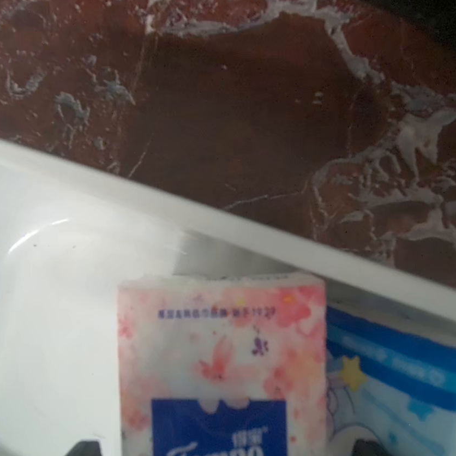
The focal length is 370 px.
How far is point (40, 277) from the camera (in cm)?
15.5
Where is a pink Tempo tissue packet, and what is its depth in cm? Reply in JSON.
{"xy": [220, 345], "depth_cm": 8.9}
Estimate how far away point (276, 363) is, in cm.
8.7
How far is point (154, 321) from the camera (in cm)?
9.1
